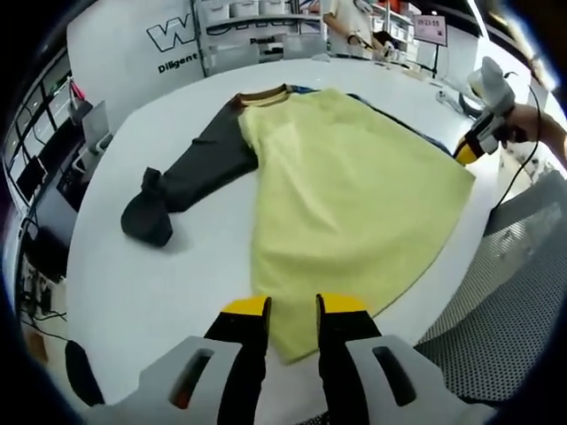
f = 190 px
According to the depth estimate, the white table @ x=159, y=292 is 133 millimetres from the camera.
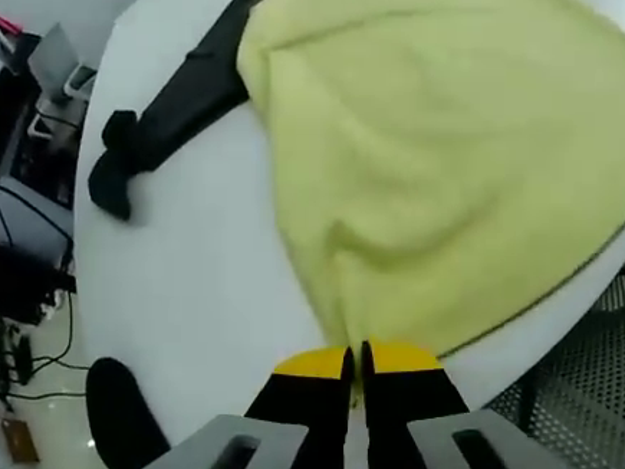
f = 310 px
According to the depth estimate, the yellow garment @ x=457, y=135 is 141 millimetres from the camera.
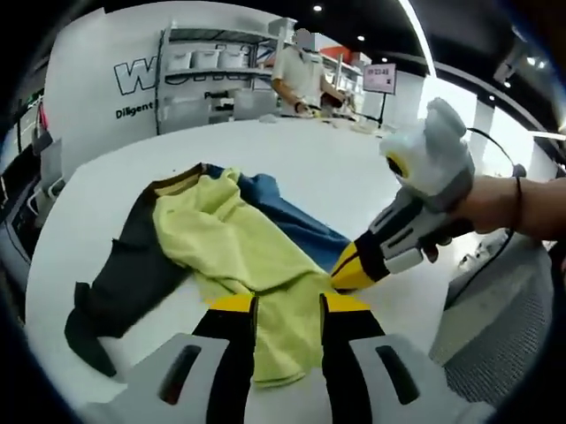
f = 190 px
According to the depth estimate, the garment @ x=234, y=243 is 209 millimetres from the camera.
